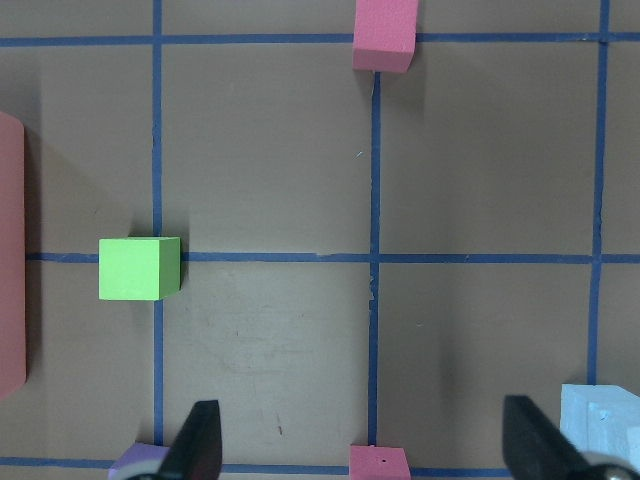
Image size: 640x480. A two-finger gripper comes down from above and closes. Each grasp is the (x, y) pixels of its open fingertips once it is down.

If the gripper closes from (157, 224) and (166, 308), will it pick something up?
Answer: Yes

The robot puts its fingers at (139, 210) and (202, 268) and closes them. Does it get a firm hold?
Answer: No

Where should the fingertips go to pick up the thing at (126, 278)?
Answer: [[113, 235], [172, 297]]

